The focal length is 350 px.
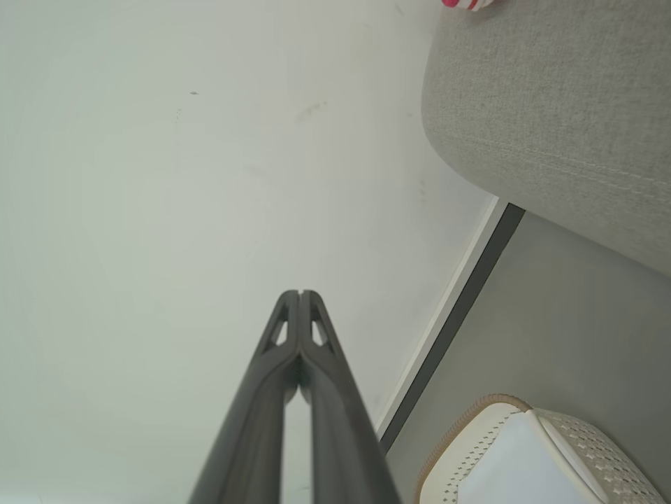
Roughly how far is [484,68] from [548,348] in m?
0.462

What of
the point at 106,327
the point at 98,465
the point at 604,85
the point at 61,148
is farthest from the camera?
the point at 98,465

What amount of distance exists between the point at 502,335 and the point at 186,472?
0.806 metres

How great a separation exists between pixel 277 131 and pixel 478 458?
589mm

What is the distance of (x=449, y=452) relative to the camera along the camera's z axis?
503 mm

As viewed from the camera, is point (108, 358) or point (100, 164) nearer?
point (100, 164)

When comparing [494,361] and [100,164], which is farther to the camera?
[494,361]

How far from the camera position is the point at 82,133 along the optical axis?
0.467 meters

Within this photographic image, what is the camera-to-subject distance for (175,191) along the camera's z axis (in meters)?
0.526

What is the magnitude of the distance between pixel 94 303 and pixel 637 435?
837 mm

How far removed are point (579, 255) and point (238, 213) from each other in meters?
0.545

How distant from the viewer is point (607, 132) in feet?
0.626

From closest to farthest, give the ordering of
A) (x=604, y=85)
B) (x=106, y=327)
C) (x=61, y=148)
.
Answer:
(x=604, y=85), (x=61, y=148), (x=106, y=327)

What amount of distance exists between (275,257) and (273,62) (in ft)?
0.988

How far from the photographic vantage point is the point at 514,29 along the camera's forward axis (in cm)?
25.3

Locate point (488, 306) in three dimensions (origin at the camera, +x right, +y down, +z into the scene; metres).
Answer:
(0.302, 0.110, 0.694)

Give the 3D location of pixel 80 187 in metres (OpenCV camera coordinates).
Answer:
(-0.396, -0.102, 0.492)

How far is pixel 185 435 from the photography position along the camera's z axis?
2.390 ft

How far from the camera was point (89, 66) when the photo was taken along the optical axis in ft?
1.443

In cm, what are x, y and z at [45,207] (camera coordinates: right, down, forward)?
(-45.9, -7.3, 49.0)

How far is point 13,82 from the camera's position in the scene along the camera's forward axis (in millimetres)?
423

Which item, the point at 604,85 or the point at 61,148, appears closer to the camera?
the point at 604,85

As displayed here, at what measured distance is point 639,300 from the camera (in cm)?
45.6
